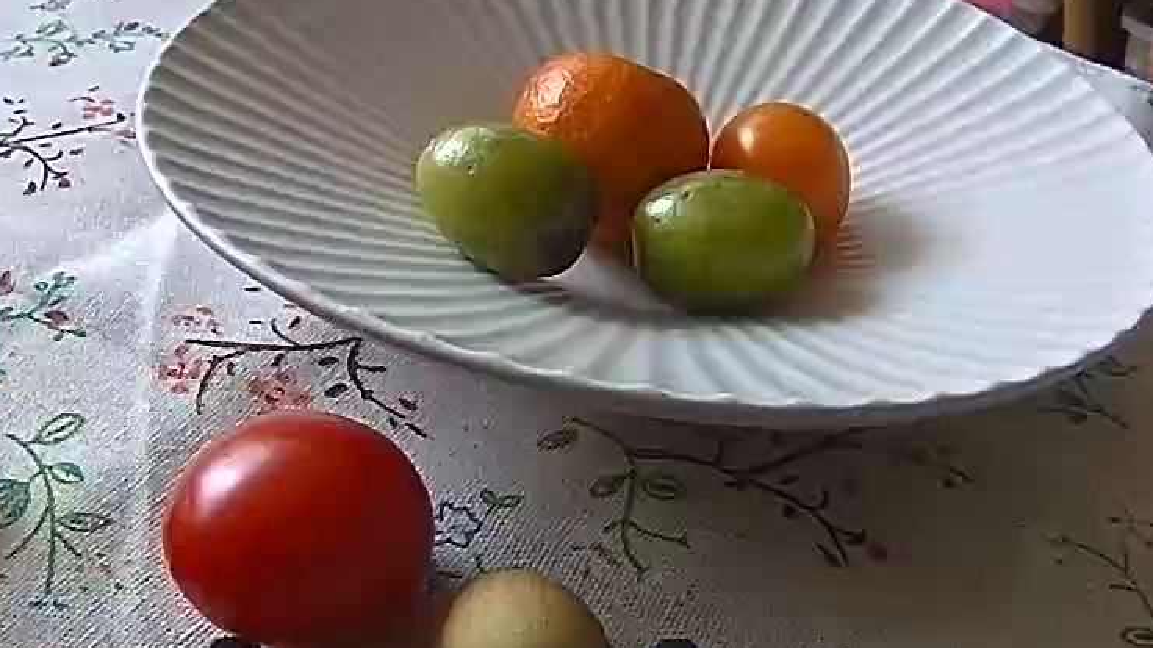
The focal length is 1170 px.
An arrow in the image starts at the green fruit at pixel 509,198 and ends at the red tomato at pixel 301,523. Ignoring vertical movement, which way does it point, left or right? left
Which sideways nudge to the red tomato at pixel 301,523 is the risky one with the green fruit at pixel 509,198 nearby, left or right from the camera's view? right
